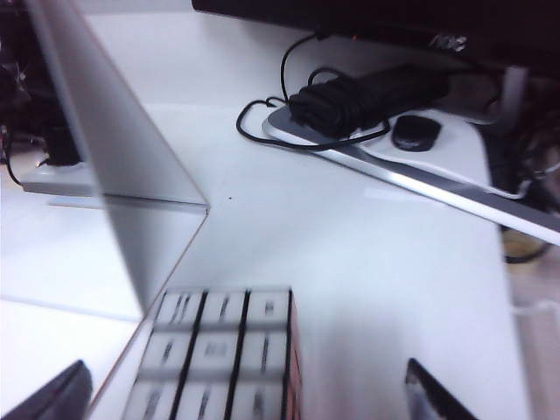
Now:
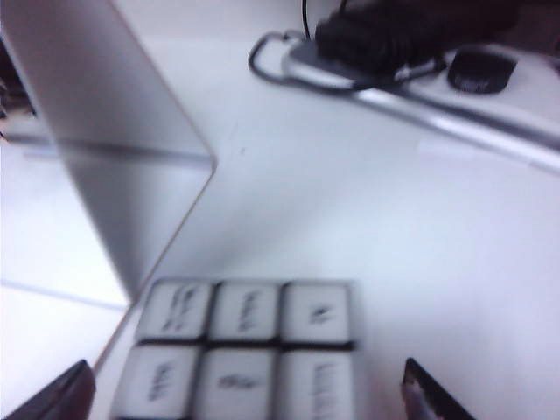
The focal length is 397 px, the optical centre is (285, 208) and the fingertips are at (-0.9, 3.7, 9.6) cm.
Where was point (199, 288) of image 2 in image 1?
[194, 295]
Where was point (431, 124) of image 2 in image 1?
[376, 175]
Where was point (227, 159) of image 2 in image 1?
[218, 204]
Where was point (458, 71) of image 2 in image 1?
[398, 133]
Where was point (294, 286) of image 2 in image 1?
[255, 292]
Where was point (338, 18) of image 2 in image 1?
[305, 91]
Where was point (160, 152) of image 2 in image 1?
[165, 200]
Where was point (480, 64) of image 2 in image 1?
[415, 127]
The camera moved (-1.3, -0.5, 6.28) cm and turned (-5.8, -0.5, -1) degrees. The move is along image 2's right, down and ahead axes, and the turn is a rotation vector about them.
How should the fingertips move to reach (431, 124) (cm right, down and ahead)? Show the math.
Same point in image 1: (376, 175)
Lens distortion: small
With the camera's turn undone = (376, 175) rotated by (5.8, 0.5, 1) degrees = (382, 136)
Parallax in x = 382 - 431 = -49 px
Pixels from centre = 382 - 285 = 97 px
Depth = (focal length * move right - pixels from centre * move ahead) / parallax = (397 * (-1.3) - 97 * 6.28) / (-49) = (-516.1 - 609.16) / (-49) = -1125.26 / (-49) = 23.0 cm
Right of the camera = (x - centre x) * depth / focal length = (431 - 285) * 23.0 / 397 = 8.5 cm
Down from the camera = (y - centre y) * depth / focal length = (124 - 208) * 23.0 / 397 = -4.9 cm
Offset = (right, down, depth) - fingertips = (8.5, -4.9, 23.0) - (-0.9, 3.7, 9.6) = (9.4, -8.6, 13.4) cm
If I closed now, would that point be between the fingertips? no
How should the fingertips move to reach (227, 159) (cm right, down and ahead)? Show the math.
Same point in image 1: (218, 204)
Lens distortion: small
With the camera's turn undone = (218, 204) rotated by (5.8, 0.5, 1) degrees = (222, 163)
Parallax in x = 222 - 227 = -5 px, too small to triangulate
Depth by eye: about 24.2 cm
Right of the camera = (x - centre x) * depth / focal length = (227 - 285) * 24.2 / 397 = -3.5 cm
Down from the camera = (y - centre y) * depth / focal length = (159 - 208) * 24.2 / 397 = -3.0 cm
Offset = (right, down, depth) - fingertips = (-3.5, -3.0, 24.2) - (-0.9, 3.7, 9.6) = (-2.6, -6.7, 14.6) cm
If I closed now, would that point be between the fingertips? no
